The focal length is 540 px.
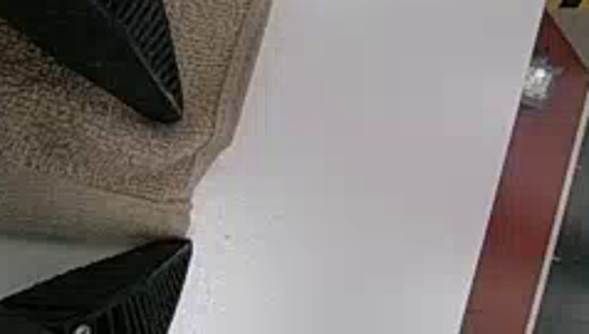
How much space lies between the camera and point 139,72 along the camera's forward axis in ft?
0.54

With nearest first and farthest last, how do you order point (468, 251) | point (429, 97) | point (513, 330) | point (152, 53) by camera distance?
point (152, 53) < point (429, 97) < point (468, 251) < point (513, 330)

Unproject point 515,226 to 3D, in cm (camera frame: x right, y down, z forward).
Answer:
(100.6, 27.2, 232.7)

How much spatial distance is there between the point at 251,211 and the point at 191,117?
49 mm

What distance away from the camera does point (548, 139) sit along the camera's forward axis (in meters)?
2.44

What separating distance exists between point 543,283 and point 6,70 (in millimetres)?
2934

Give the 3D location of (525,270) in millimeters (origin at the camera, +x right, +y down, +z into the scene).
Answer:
(1123, 508, 2481)

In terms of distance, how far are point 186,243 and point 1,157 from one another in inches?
2.60

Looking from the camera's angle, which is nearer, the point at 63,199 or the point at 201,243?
the point at 63,199

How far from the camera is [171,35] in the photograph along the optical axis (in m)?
0.19

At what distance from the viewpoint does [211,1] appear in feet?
0.63

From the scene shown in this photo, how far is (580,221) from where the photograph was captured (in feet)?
9.71

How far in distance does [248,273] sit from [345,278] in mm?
62

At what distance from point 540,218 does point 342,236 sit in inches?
100.93

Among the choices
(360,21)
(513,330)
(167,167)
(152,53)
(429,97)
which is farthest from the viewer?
(513,330)

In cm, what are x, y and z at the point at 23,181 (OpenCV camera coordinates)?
(-7.4, 0.4, 16.4)

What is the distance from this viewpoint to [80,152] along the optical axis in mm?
172

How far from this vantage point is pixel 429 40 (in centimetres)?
28.4

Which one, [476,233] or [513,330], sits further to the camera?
[513,330]

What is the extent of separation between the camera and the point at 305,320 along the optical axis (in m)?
0.26

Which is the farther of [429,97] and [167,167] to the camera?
[429,97]

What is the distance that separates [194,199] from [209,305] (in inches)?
1.74

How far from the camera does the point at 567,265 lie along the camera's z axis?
2.90m
